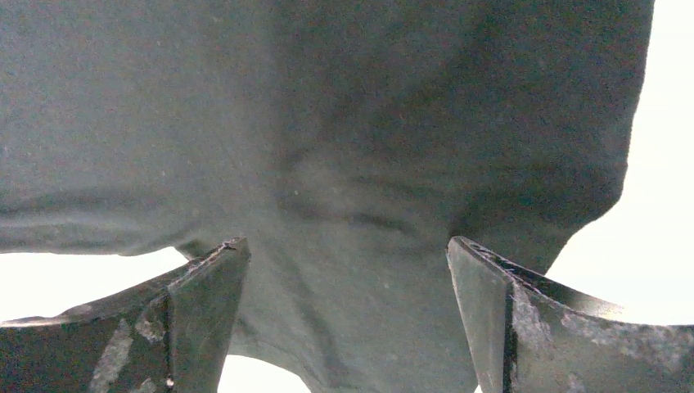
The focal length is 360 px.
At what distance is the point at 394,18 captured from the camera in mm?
129

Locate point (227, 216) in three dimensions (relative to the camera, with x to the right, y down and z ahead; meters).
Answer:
(-0.071, 0.010, 0.205)

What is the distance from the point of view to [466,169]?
140 mm

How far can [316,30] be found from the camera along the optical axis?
0.463 ft

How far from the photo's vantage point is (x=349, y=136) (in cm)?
15.3

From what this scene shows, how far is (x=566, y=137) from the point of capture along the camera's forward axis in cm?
12.4

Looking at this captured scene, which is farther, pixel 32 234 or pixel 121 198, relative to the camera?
pixel 32 234

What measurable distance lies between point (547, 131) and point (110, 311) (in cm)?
13.9

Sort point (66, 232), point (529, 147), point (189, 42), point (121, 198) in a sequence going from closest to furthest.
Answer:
point (529, 147)
point (189, 42)
point (121, 198)
point (66, 232)

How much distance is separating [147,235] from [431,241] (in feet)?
0.627

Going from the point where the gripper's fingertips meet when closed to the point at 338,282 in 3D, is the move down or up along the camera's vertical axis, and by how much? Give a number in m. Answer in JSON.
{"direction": "down", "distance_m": 0.027}

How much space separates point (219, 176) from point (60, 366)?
0.147 meters

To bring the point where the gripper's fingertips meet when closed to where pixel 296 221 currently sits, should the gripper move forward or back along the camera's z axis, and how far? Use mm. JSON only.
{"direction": "forward", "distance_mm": 35}

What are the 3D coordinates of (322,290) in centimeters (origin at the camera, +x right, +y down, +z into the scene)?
(-1.6, 5.1, 20.2)

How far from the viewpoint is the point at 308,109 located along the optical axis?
0.510 feet

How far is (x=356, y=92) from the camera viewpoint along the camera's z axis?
145 millimetres

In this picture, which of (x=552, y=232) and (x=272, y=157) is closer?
(x=552, y=232)

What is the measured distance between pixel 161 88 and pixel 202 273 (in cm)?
12.8

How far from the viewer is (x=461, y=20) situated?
12.3 centimetres

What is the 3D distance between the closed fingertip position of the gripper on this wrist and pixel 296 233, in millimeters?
48

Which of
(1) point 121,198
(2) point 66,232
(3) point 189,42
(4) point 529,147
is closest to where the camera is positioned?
(4) point 529,147

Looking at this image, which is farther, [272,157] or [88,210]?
[88,210]

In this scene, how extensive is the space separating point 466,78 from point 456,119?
0.050ft

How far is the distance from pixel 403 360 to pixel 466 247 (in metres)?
0.111

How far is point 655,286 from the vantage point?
137 millimetres

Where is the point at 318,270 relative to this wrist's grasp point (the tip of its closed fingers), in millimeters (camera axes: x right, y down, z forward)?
(-17, 21, 46)

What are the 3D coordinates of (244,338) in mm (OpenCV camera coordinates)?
(-77, 100, 255)
